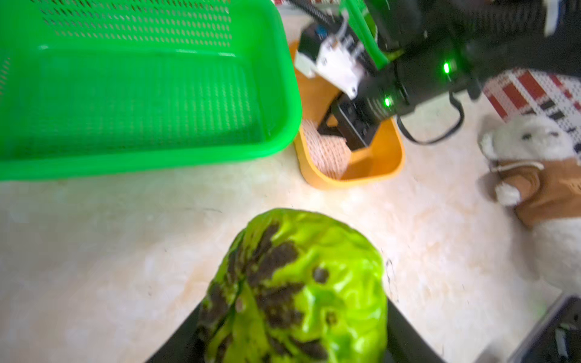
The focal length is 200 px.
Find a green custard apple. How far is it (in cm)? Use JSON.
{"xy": [295, 300], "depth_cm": 5.4}
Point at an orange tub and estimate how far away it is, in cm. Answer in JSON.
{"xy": [376, 163], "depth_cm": 35.4}
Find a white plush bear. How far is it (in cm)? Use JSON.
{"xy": [529, 145], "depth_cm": 39.6}
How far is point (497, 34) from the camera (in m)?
0.14
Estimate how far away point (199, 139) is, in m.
0.30
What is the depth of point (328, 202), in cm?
32.6
